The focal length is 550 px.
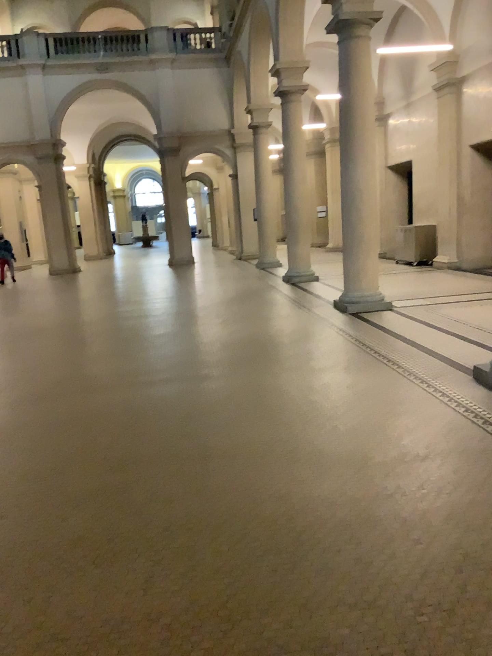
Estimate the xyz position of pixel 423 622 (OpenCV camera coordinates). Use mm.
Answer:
(675, 1145, 2070)

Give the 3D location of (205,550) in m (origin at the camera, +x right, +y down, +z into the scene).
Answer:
(-0.19, 1.10, 2.60)

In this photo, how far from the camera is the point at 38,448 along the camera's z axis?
3.95m

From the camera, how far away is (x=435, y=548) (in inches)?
98.9

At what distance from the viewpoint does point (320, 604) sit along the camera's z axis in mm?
2199

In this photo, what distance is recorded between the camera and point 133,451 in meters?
3.81

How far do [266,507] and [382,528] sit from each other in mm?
617

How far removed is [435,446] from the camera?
11.6 ft

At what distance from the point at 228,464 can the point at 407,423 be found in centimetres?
137

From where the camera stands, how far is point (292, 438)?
3.84m

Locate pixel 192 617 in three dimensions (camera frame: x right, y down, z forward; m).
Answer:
(-0.21, 1.18, 2.18)

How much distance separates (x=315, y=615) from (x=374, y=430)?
1.86 metres

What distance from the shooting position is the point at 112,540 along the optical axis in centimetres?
273

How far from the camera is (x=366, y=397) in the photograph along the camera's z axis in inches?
178

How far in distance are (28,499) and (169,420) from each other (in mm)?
1342

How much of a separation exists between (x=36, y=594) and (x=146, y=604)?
0.50 m

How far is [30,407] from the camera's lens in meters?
4.83
